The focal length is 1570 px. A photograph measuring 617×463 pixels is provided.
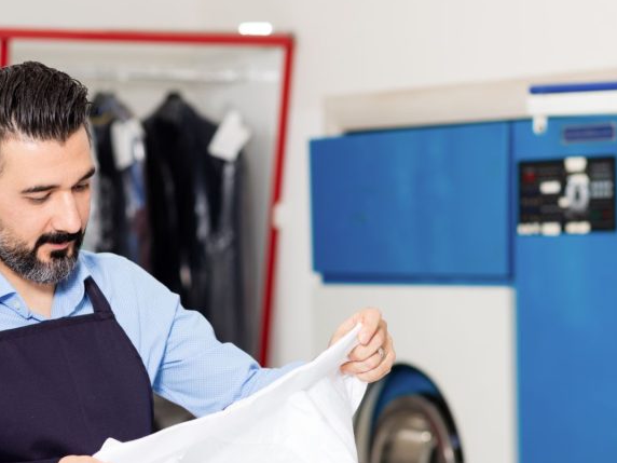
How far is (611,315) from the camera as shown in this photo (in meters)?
3.95

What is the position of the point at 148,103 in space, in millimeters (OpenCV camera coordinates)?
(-631, -505, 6197)

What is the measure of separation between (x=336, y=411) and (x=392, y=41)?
293 cm

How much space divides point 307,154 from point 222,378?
2.95 meters

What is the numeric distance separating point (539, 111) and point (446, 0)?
1293mm

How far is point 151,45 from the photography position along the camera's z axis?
5564 millimetres

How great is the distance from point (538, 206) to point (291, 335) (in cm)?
163

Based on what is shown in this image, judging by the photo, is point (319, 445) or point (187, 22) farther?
point (187, 22)

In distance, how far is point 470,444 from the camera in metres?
4.44

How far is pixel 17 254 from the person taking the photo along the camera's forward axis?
225cm

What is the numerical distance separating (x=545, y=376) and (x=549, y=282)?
0.82ft

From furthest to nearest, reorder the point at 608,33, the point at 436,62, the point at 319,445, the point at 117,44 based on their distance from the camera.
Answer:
1. the point at 117,44
2. the point at 436,62
3. the point at 608,33
4. the point at 319,445

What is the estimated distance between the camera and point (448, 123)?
4.69 metres

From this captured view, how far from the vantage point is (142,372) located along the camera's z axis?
92.4 inches

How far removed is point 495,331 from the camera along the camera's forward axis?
4.33 metres

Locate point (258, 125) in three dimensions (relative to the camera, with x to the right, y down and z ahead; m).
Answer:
(-0.18, -0.39, 5.73)

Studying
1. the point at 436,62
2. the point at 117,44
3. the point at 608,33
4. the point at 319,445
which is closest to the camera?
the point at 319,445

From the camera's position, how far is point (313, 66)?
17.9ft

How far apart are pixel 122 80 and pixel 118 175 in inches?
14.4

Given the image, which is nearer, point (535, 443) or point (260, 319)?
point (535, 443)

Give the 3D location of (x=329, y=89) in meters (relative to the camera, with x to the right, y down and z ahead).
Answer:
(0.07, -0.48, 5.34)

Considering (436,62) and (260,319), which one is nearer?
(436,62)

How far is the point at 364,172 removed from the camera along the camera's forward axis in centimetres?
486
